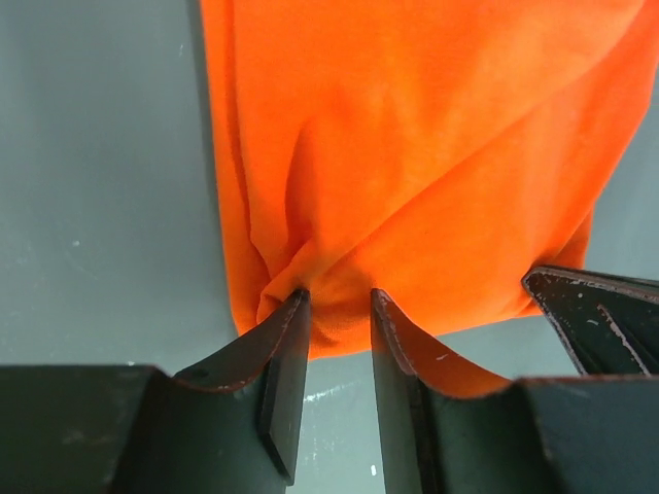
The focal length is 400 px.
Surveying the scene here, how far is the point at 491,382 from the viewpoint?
0.119ft

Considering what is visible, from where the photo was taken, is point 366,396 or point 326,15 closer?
point 326,15

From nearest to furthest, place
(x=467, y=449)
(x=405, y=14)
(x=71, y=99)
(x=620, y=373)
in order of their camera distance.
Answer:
(x=467, y=449), (x=71, y=99), (x=405, y=14), (x=620, y=373)

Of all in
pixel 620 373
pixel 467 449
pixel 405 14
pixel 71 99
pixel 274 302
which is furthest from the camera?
pixel 620 373

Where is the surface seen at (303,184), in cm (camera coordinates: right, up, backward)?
(-1.0, 2.1, -13.3)

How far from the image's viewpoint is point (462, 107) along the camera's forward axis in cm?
14.5

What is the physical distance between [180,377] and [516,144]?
0.15 m

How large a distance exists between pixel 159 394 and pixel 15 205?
9.7 cm

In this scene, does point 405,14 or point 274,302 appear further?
point 274,302

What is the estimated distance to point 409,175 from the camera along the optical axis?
14.6cm

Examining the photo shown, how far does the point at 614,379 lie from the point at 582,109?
0.18 metres

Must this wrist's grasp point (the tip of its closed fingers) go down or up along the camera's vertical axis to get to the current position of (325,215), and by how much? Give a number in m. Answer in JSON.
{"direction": "up", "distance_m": 0.030}

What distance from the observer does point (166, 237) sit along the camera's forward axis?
0.12 meters

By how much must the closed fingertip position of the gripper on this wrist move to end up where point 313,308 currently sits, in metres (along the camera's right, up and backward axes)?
(-0.009, -0.004, -0.004)

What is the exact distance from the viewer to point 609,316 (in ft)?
0.57

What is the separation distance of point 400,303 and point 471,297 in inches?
1.50

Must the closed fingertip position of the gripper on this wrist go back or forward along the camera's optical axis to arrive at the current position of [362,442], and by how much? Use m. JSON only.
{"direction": "forward", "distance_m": 0.051}

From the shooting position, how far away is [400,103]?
13.5cm

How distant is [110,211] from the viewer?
4.44 inches

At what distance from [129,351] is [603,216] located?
244 millimetres

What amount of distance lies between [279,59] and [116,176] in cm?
5.7

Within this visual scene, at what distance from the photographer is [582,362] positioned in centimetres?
17.9

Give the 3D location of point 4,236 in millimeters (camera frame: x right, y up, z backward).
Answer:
(-86, 3, -104)

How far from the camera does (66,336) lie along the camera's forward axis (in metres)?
0.12

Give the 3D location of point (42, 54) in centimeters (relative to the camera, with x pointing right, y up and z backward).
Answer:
(-6.9, 4.6, -9.4)

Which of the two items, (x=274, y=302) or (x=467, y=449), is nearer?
(x=467, y=449)

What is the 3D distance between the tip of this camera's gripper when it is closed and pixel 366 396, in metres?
0.07
